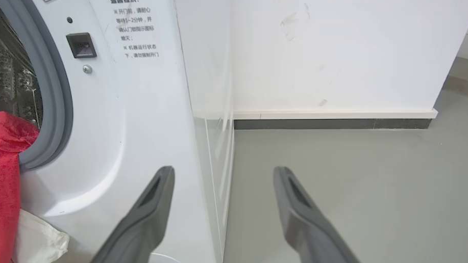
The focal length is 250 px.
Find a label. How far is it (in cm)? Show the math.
Position in the image: (133, 21)
Opposite edges: (114, 28), (156, 22)
Apparent span = sqrt((156 - 114)^2 + (28 - 22)^2) = 42 px
Actual span ≈ 3.5 cm
Distance from the camera = focal length * actual span / apparent span = 250 * 3.5 / 42 = 20.8 cm
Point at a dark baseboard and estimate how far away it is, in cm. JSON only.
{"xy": [288, 123], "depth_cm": 91.5}
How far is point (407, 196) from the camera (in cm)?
64.8
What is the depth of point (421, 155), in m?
0.763
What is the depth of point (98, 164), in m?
0.333
